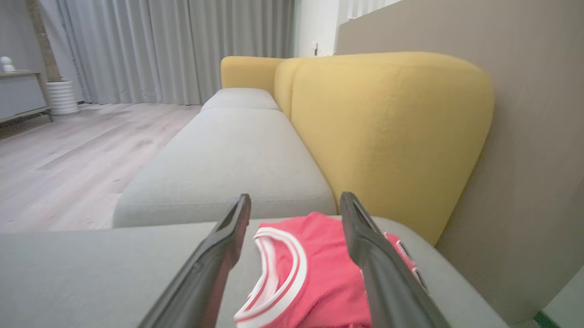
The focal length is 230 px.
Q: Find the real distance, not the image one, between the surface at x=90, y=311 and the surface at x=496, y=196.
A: 757 mm
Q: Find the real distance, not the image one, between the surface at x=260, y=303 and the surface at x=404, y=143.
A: 424 mm
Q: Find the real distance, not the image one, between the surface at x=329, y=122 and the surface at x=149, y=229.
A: 572 mm
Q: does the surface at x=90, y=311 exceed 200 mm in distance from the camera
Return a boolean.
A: true
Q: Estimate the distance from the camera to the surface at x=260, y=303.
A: 235 mm
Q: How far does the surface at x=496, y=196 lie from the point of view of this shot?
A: 507 mm
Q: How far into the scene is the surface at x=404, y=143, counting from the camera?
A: 479 mm
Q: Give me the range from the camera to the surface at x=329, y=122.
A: 726 mm
